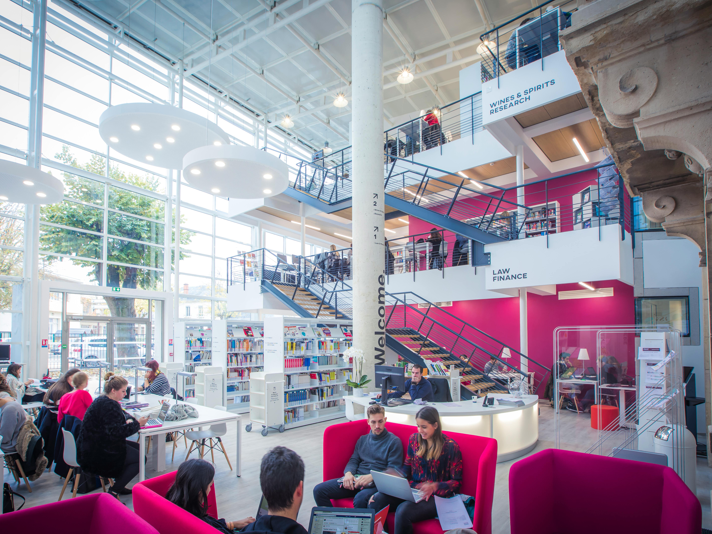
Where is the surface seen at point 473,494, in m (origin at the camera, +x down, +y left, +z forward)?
(1.78, -0.92, 3.29)

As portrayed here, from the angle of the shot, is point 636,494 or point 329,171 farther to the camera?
point 329,171

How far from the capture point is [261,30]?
12040mm

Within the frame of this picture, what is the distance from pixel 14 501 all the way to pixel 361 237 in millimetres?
5947

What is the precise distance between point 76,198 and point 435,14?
1148 cm

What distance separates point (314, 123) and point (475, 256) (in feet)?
33.6

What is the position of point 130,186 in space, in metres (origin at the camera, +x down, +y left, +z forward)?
(-2.59, 7.30, 13.14)

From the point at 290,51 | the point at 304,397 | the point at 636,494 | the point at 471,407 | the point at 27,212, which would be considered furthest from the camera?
the point at 290,51

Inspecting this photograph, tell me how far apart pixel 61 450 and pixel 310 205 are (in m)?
9.71

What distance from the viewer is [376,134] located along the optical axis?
785 cm

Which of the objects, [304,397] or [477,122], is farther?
[477,122]

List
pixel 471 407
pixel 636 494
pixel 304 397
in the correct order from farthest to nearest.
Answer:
pixel 304 397 → pixel 471 407 → pixel 636 494

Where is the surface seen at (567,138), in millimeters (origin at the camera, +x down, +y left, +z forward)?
(-3059, -5027, 10067)

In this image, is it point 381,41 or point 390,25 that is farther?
point 390,25

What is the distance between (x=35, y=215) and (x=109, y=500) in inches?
433

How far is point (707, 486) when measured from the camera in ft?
16.9

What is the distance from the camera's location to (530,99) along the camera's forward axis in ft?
27.3

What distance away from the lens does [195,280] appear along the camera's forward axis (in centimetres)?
1502

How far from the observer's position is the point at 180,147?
21.9 feet

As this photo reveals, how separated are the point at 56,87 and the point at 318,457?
1237cm

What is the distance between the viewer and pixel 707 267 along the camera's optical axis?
440 cm

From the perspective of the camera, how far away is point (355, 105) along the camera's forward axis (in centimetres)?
796

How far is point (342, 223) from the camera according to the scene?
15.0 meters
